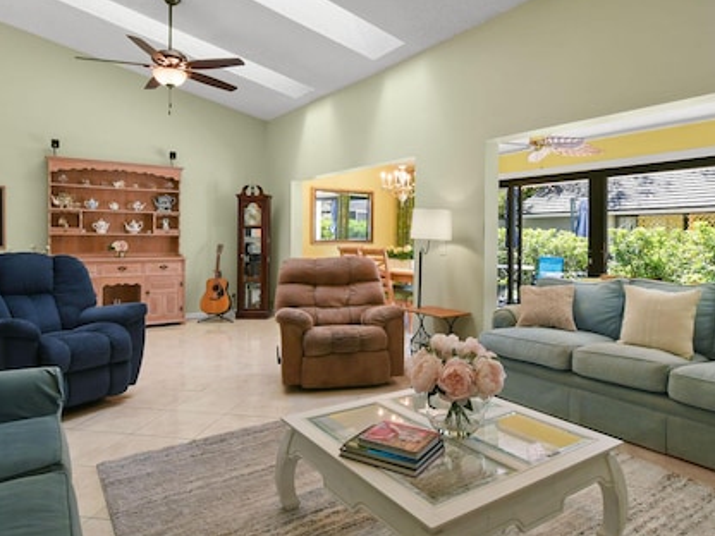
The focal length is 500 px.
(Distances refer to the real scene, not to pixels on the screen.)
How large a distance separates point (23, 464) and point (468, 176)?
3625 mm

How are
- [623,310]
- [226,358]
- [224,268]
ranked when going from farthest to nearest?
[224,268]
[226,358]
[623,310]

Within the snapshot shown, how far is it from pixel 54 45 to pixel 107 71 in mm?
615

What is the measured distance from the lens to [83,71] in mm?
6190

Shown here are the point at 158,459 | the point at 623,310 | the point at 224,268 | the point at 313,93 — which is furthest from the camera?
the point at 224,268

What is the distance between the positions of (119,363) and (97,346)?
234 mm

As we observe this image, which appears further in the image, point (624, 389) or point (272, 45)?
point (272, 45)

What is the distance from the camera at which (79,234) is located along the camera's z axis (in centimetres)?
627

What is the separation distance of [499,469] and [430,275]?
3146mm

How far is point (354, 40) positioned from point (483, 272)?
258cm

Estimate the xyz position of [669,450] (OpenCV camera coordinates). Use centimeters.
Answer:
(172, 100, 276)

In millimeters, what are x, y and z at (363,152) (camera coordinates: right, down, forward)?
(70, -1323, 5526)

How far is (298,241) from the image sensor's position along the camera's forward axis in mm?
7102

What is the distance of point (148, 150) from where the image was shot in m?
6.69

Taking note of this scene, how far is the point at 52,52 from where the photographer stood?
236 inches

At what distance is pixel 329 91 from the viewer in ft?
19.6

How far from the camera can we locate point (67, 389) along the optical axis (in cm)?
334

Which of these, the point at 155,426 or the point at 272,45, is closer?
the point at 155,426

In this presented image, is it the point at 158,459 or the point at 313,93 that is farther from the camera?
the point at 313,93

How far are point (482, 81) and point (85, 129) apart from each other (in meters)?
5.01

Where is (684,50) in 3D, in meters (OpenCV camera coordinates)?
(1.97, -1.31, 2.85)

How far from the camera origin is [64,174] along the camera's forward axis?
6244 millimetres

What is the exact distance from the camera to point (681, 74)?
287 cm
